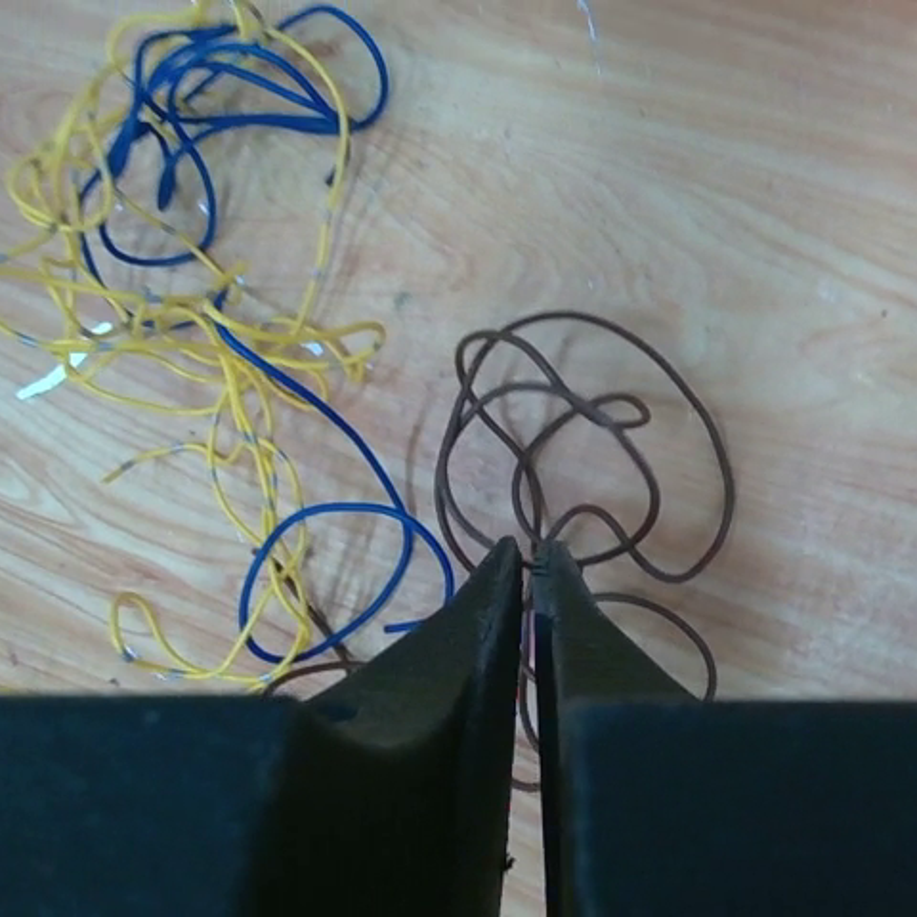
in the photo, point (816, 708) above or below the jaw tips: below
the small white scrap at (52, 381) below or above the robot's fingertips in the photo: above
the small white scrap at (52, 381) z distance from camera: 0.216 m
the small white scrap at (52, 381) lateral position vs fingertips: left by 0.130 m
